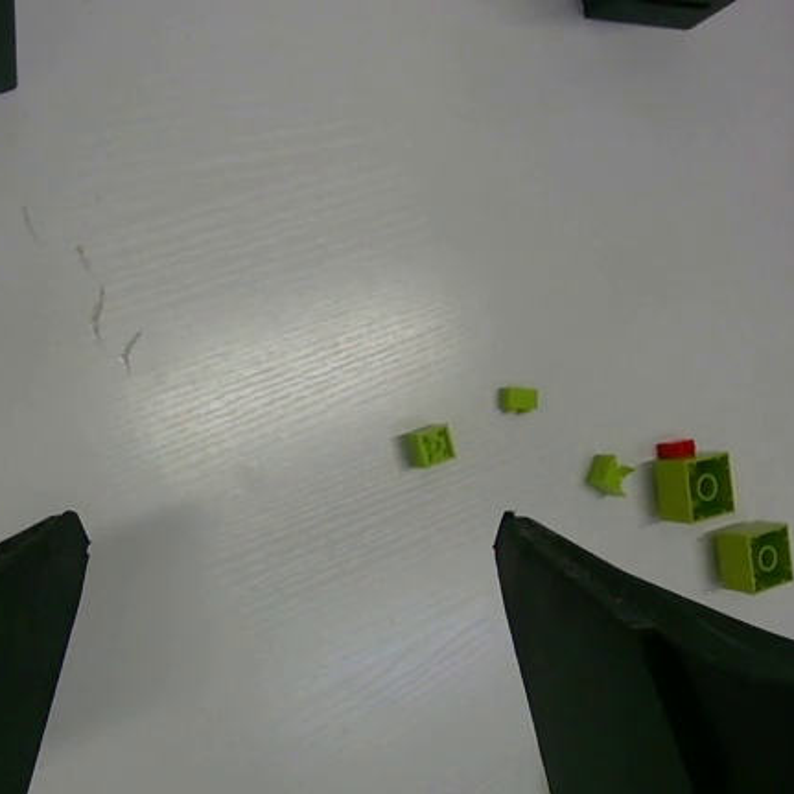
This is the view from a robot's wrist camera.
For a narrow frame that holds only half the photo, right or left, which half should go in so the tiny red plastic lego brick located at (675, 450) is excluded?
Left.
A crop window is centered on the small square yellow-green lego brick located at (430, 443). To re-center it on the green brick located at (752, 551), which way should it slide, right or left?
Right.
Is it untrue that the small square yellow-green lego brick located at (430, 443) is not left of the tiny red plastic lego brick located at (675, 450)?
Yes.
